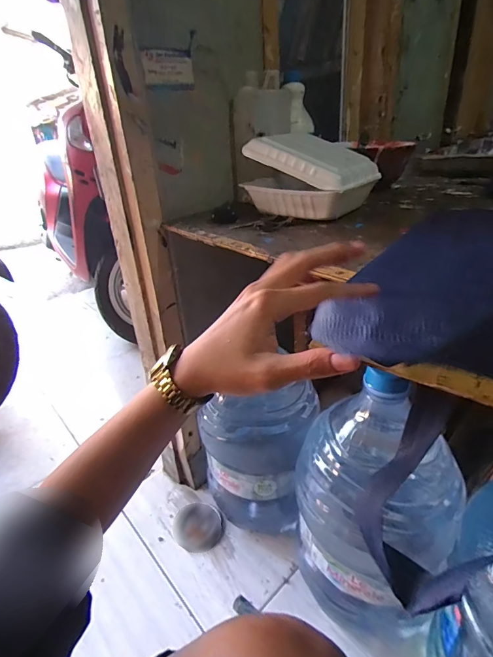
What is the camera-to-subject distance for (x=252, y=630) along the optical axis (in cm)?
25.4

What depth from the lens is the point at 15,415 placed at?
1.17m

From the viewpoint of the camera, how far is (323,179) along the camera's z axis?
50.9 centimetres

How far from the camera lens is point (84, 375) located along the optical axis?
4.496ft

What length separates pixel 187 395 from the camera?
0.997ft

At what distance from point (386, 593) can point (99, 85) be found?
0.85m

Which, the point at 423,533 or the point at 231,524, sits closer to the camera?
the point at 423,533

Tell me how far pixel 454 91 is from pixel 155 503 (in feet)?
5.77

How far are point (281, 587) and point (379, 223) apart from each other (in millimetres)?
682

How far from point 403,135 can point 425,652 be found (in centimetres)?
114.7

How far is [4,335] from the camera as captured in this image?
1.10m

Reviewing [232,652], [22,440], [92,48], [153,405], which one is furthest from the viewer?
[22,440]

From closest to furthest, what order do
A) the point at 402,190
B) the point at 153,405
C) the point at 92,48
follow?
the point at 153,405
the point at 92,48
the point at 402,190

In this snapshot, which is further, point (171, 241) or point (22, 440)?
point (22, 440)

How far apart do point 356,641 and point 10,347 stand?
1099 millimetres

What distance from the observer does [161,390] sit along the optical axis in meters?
0.31

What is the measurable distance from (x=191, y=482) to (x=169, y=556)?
16.1cm

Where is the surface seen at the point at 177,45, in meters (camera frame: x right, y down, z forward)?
(-0.107, -0.440, 0.548)

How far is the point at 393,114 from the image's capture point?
1017 millimetres

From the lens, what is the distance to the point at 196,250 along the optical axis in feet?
2.19

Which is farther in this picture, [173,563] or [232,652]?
[173,563]

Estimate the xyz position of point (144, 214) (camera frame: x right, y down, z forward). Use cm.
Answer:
(-17.0, -18.9, 60.0)

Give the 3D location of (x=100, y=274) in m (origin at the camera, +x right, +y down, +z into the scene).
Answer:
(-0.607, -0.226, 1.515)
